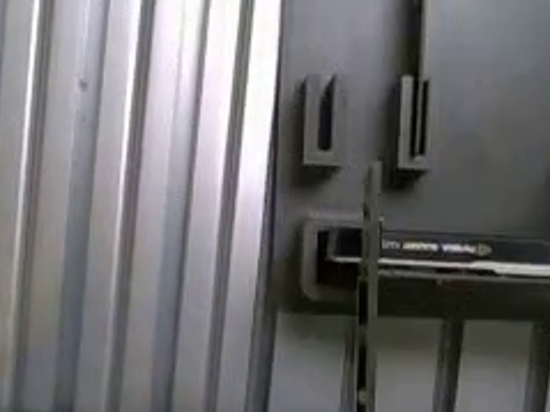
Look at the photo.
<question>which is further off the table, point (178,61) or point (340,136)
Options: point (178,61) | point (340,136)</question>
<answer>point (340,136)</answer>
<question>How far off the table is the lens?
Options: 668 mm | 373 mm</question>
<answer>373 mm</answer>
